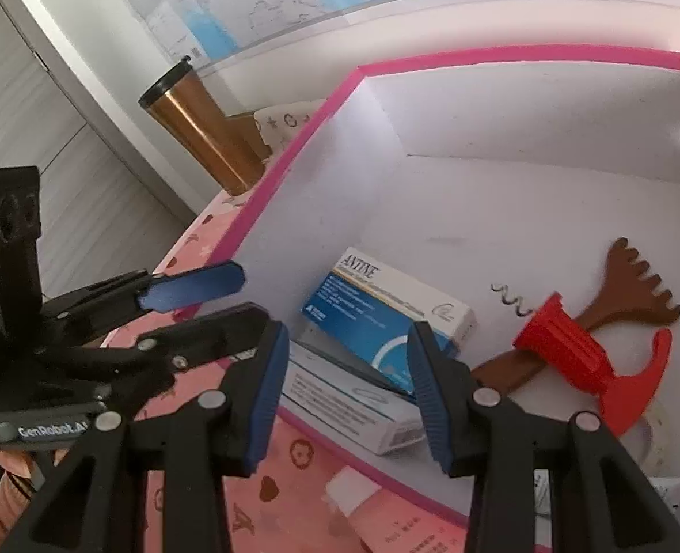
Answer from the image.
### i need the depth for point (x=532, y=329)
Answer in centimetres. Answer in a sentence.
From the viewpoint of this photo, point (x=532, y=329) is 15.3cm away.

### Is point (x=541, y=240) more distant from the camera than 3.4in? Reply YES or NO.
YES.

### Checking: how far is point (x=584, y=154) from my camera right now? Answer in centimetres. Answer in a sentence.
Point (x=584, y=154) sits 20.5cm from the camera.

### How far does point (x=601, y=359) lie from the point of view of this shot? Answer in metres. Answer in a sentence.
The distance from the camera to point (x=601, y=359) is 0.135m.

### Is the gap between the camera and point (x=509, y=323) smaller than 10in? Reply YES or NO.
YES.

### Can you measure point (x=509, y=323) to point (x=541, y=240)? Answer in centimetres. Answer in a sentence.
A string stretched from point (x=509, y=323) to point (x=541, y=240) would measure 6.4cm.

